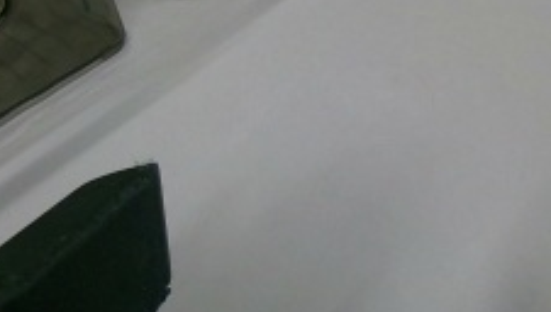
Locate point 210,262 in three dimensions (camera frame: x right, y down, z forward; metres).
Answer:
(-0.018, 0.030, 0.156)

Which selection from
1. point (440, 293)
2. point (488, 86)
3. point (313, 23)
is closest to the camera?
point (440, 293)

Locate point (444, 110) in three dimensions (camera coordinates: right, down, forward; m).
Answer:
(0.061, -0.016, 0.183)

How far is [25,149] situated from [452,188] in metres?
0.140

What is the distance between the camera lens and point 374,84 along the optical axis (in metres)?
0.194

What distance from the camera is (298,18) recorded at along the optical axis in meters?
0.222

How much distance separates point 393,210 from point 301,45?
84 mm

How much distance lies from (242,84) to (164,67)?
0.103 feet

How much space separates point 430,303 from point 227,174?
75 mm

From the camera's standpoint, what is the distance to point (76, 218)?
3.00 inches

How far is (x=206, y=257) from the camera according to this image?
15.7cm

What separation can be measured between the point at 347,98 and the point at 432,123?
0.032 metres

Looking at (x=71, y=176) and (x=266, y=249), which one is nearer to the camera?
(x=266, y=249)

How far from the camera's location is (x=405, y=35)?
0.210m

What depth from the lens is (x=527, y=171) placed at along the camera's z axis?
0.163m

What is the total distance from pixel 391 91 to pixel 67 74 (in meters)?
0.116

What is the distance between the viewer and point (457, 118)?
18.0cm

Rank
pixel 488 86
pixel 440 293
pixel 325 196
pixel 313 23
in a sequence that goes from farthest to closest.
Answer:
pixel 313 23 > pixel 488 86 > pixel 325 196 > pixel 440 293

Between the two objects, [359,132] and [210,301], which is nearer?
[210,301]

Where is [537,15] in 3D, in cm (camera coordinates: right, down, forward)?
(11.2, -6.1, 21.2)

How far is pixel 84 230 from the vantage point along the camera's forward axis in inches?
2.89

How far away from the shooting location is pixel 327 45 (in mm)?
210
